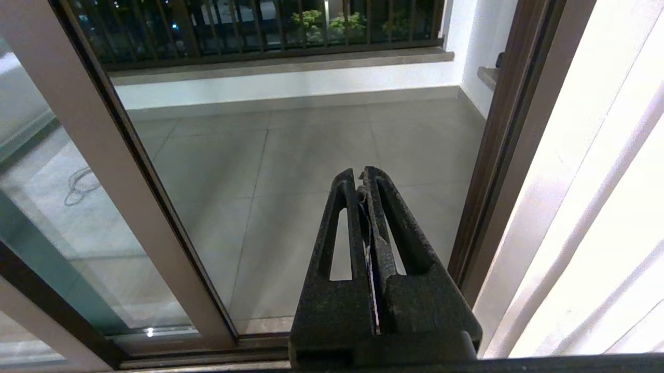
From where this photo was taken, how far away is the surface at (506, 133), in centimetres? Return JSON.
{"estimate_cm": 50.2}
